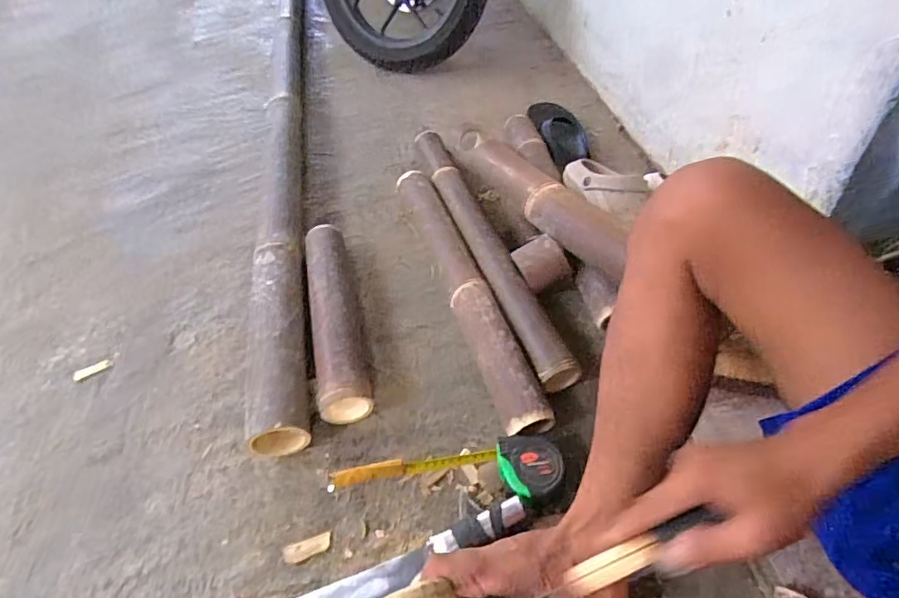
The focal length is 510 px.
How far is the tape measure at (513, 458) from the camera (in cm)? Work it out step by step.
Endpoints: (331, 474), (564, 473)
Actual size ≈ 28.5 cm
Apparent size = √((564 − 331)² + (474 − 473)²) = 233 px
Distance = focal length × actual size / apparent size = 510 × 28.5 / 233 = 62.4 cm
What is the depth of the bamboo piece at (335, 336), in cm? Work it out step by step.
Endpoints: (330, 224), (346, 424)
Actual size ≈ 31.1 cm
Apparent size = √((346 − 330)² + (424 − 224)²) = 201 px
Distance = focal length × actual size / apparent size = 510 × 31.1 / 201 = 78.9 cm
